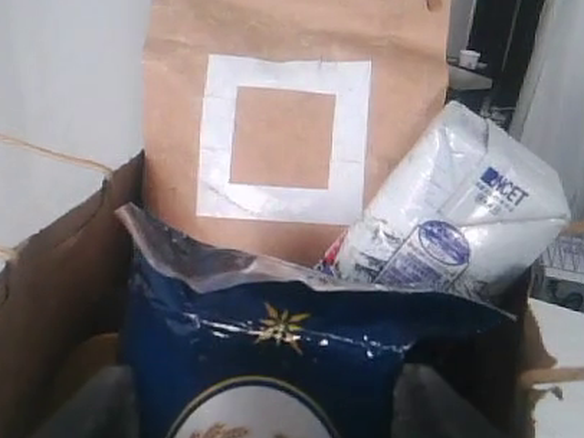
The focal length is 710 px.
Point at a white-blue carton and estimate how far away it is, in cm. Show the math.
Location: (453, 216)
Opposite edges: (387, 181), (513, 279)
Apparent size = √((513 - 387)² + (279 - 181)²) = 160 px
True size ≈ 4.6 cm
Distance = focal length · true size / apparent size = 710 · 4.6 / 160 = 20.4 cm
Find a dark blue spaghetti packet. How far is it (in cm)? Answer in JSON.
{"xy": [259, 347], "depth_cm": 16.7}
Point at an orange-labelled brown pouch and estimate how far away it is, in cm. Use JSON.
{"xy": [295, 74], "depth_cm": 28.4}
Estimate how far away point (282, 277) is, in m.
0.17
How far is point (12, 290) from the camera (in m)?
0.20
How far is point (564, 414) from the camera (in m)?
0.57
